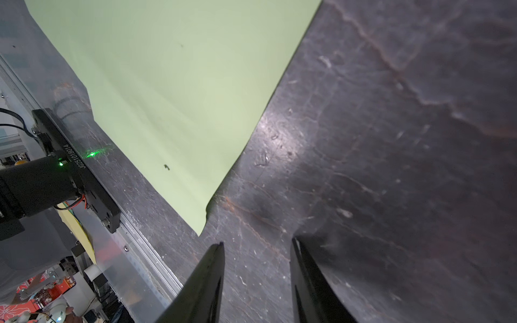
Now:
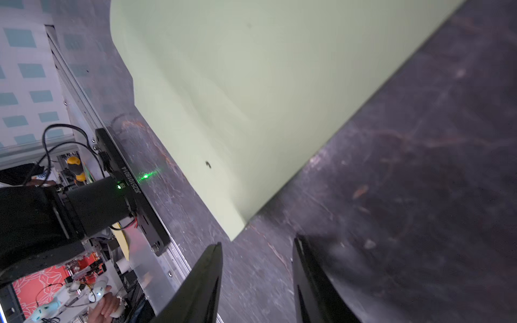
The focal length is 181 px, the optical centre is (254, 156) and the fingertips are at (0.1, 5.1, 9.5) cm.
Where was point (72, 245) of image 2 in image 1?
[7, 222]
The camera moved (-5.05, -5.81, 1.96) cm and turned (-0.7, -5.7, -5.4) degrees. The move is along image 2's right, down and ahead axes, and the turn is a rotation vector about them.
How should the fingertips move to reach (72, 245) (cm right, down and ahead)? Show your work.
Same point in image 1: (7, 222)
Lens distortion: small
With the camera's turn undone = (7, 222) rotated by (0.7, 5.7, 5.4) degrees = (49, 192)
Parallax in y = 192 - 245 = -53 px
Pixels from centre = 192 - 156 = 36 px
Depth = (focal length * move down - pixels from centre * move ahead) / parallax = (181 * (-5.81) - 36 * 1.96) / (-53) = (-1051.61 - 70.56) / (-53) = -1122.17 / (-53) = 21.2 cm
Right of the camera ≈ -21.3 cm
Down from the camera ≈ 9.7 cm
From the fingertips = (right, down, depth) - fingertips = (-21.3, 9.7, 21.2) - (0.1, 5.1, 9.5) = (-21.4, 4.6, 11.7) cm
Between the fingers? no
